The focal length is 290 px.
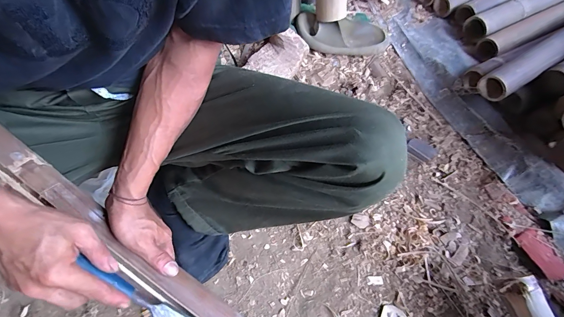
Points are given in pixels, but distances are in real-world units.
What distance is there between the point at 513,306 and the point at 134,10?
0.576 meters

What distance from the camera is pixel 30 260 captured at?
0.852 feet

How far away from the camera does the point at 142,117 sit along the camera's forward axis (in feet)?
1.157

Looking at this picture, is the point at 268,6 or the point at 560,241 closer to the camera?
the point at 268,6

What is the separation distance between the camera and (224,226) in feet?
1.531

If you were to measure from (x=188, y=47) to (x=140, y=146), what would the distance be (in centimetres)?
13.3

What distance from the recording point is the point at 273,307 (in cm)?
49.8

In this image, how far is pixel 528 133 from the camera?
0.629m

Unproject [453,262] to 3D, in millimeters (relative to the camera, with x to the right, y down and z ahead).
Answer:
(310, 190, 535)

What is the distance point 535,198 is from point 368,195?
49.4 centimetres

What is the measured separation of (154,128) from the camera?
13.90 inches

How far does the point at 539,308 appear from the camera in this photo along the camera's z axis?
1.310 feet

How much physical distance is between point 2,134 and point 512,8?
1038 millimetres

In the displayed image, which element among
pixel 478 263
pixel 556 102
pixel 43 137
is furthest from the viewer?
pixel 556 102

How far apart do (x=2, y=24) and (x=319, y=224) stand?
0.507 meters

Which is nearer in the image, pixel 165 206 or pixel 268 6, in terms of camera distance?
pixel 268 6

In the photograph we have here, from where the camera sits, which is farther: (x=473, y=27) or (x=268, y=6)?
(x=473, y=27)

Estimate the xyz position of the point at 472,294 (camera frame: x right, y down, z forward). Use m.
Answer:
(0.325, 0.233, 0.504)

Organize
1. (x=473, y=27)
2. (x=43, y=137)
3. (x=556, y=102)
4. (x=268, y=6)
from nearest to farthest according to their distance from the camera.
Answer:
(x=268, y=6) < (x=43, y=137) < (x=556, y=102) < (x=473, y=27)

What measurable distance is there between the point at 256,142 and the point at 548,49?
72.8cm

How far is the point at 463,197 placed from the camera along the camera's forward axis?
0.597 meters

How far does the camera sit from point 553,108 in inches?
23.95

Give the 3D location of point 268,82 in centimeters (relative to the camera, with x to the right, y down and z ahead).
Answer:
(-1.8, -9.3, 35.9)
